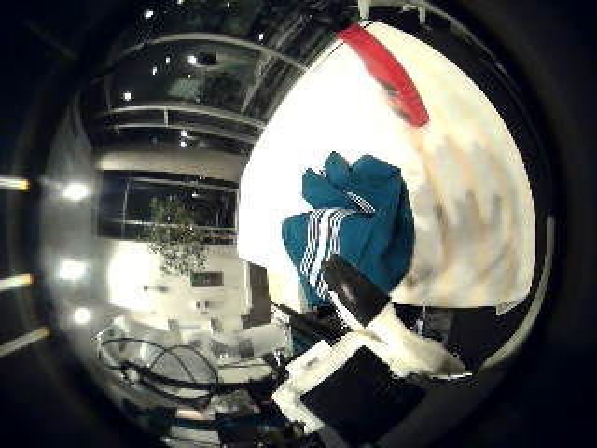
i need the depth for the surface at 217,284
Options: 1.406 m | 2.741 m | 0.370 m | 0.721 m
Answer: 2.741 m
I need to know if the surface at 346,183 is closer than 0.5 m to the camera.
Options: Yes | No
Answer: Yes
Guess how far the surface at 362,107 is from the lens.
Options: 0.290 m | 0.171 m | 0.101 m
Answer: 0.290 m
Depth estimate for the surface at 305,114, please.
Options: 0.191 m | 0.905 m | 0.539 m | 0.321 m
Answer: 0.539 m
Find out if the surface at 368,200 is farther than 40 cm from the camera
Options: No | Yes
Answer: No
